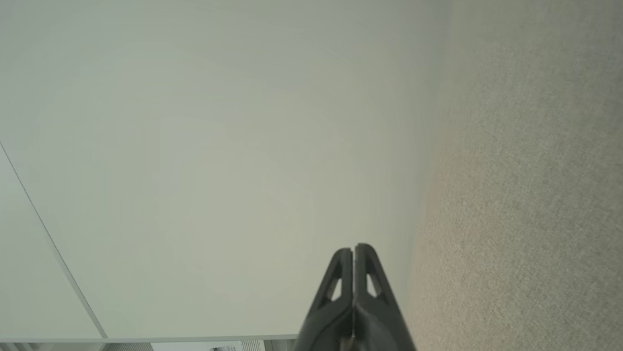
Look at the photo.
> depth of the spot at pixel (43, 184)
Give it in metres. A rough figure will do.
Around 0.83 metres.
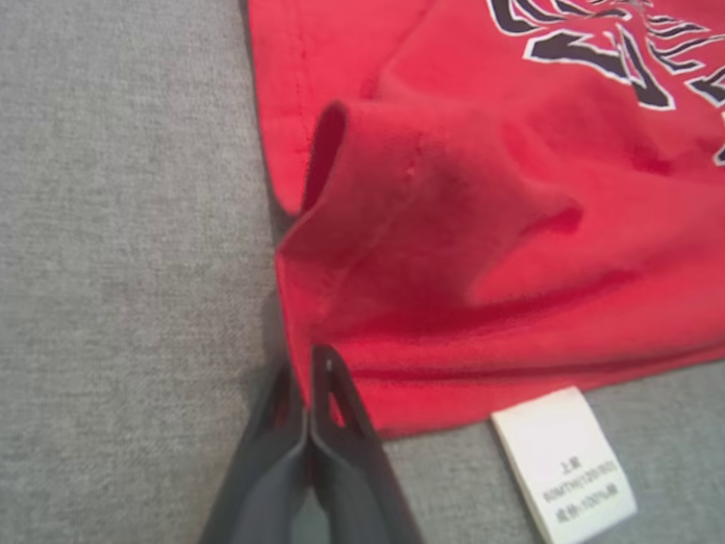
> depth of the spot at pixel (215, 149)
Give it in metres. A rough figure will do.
Around 0.14 metres.
